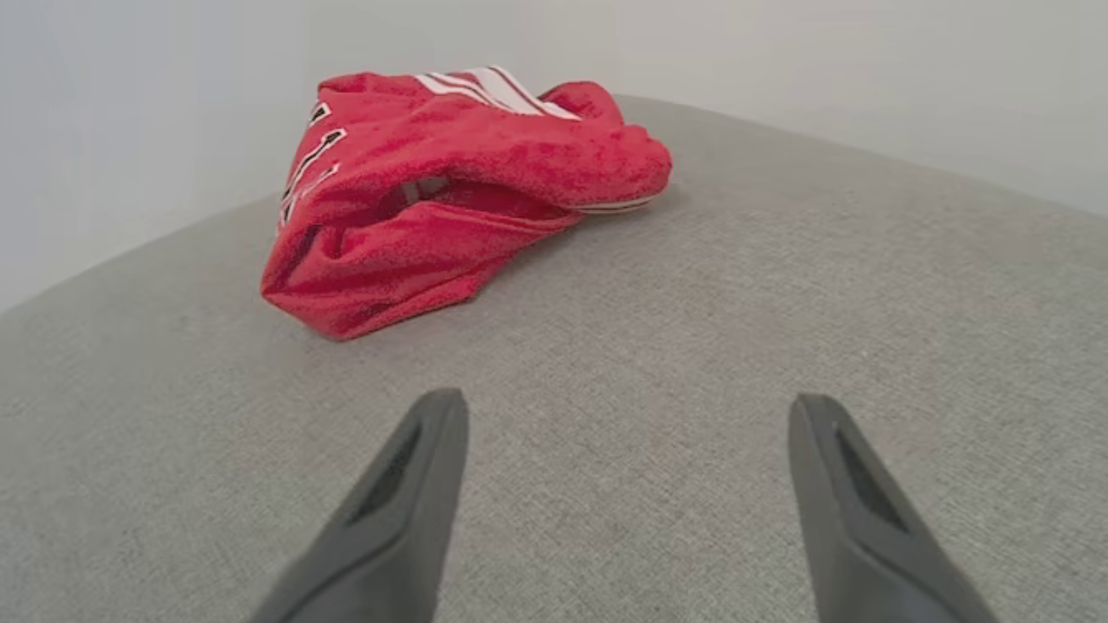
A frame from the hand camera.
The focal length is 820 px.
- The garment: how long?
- 169 millimeters.
